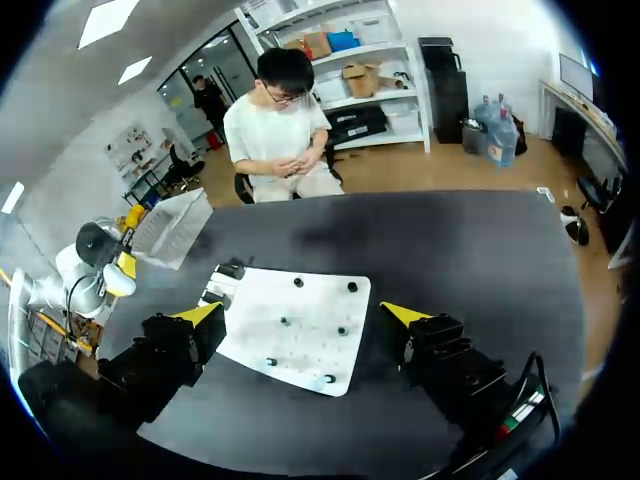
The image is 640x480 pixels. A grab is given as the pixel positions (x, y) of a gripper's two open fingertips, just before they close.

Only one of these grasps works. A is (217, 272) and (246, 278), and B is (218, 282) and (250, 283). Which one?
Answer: A

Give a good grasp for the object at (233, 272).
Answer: [[227, 284], [235, 264]]

